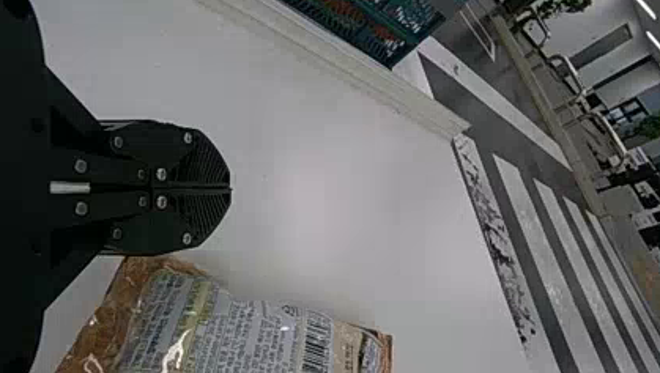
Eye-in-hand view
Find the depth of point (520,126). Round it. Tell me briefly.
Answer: It's roughly 4.5m from the lens.
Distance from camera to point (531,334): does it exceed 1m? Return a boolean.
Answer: true
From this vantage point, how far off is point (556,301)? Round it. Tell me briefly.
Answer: 2.6m.
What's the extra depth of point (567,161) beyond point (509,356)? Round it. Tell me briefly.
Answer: Looks like 5.3m.
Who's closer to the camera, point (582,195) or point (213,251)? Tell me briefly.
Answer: Point (213,251) is the nearer one.
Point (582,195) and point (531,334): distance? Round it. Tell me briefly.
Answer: Best guess: 4.1m.
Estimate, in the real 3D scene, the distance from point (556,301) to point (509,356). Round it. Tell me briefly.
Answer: About 2.8m.
